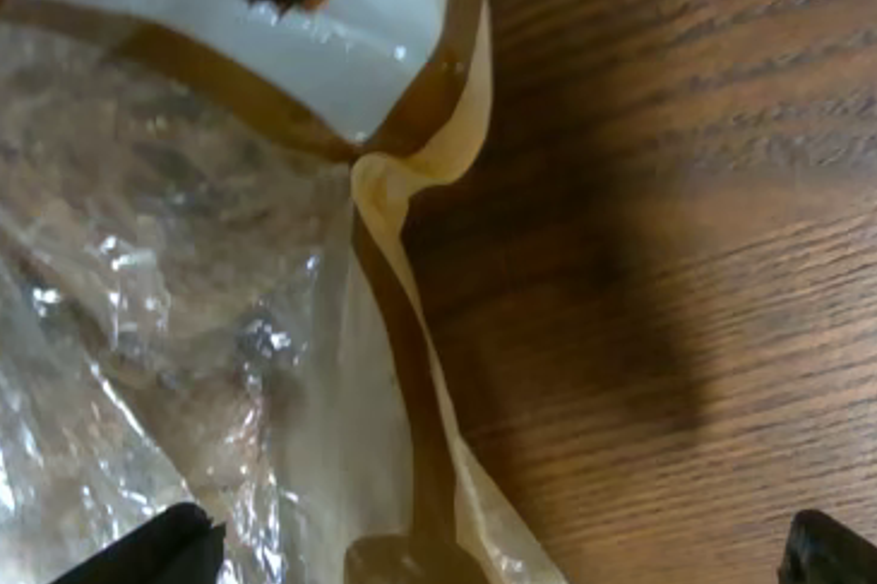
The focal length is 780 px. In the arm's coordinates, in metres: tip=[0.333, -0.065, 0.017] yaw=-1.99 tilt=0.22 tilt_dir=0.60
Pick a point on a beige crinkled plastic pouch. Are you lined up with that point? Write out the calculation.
Beige crinkled plastic pouch: pixel (114, 61)
Going straight down, the gripper lands at: (526, 437)
Gap right in the picture ~ -0.051 m
Gap up in the picture ~ 0.056 m
Picture right, in the arm's axes = (cos(yaw), sin(yaw)) = (cos(-1.99), sin(-1.99)) = (-0.407, -0.913)
Picture up, in the arm's axes = (-sin(yaw), cos(yaw)) = (0.913, -0.407)
Move = gap right * picture right + gap up * picture up = -0.051 * (-0.407, -0.913) + 0.056 * (0.913, -0.407) = (0.072, 0.024) m
Goal = tip + move = (0.333, -0.065) + (0.072, 0.024) = (0.405, -0.041) m
Length of the move = sqrt(0.072**2 + 0.024**2) = 0.076 m
Lined up (within 0.02 m)? 0.076 >= 0.02, so no
